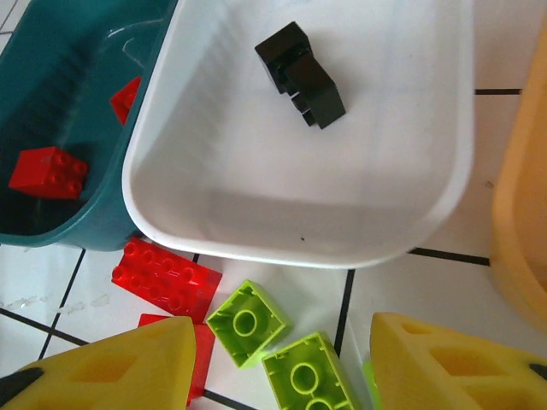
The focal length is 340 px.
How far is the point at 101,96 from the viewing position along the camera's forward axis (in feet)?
1.018

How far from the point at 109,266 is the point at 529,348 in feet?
0.821

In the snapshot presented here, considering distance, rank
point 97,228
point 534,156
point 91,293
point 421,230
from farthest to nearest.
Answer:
point 91,293, point 97,228, point 534,156, point 421,230

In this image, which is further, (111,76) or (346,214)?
(111,76)

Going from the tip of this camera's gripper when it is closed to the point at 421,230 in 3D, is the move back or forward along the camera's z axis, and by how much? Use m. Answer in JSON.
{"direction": "forward", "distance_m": 0.024}

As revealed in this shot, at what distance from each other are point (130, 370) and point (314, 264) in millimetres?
77

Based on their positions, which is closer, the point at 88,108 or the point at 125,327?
the point at 125,327

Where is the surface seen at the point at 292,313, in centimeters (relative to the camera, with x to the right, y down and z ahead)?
(1.1, 5.8, 18.7)

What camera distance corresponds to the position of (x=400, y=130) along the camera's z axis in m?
0.200

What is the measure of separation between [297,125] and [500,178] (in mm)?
135

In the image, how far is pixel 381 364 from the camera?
3.30 inches

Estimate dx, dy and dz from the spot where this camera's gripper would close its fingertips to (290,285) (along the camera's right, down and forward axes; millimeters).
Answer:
(8, 10, 99)

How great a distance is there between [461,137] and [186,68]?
0.167 metres

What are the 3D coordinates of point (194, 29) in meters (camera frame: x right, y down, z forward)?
(-0.052, -0.118, 0.221)

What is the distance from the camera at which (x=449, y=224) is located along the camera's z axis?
0.577ft

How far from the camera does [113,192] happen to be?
18.2 cm

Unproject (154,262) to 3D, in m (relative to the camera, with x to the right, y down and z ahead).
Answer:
(-0.072, 0.033, 0.205)

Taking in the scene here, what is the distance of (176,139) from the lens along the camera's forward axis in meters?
0.207

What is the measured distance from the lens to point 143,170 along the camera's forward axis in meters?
0.182

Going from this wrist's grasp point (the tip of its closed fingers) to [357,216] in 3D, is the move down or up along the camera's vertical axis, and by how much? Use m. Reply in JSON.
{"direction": "up", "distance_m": 0.030}

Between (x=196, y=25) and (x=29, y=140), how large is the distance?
18.0 centimetres

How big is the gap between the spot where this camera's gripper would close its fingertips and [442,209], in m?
0.071

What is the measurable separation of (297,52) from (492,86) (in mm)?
117

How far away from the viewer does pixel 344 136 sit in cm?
21.2

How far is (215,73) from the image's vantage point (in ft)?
0.794

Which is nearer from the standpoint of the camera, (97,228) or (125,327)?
(97,228)

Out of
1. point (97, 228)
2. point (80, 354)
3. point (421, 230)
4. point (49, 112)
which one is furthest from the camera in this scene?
point (49, 112)
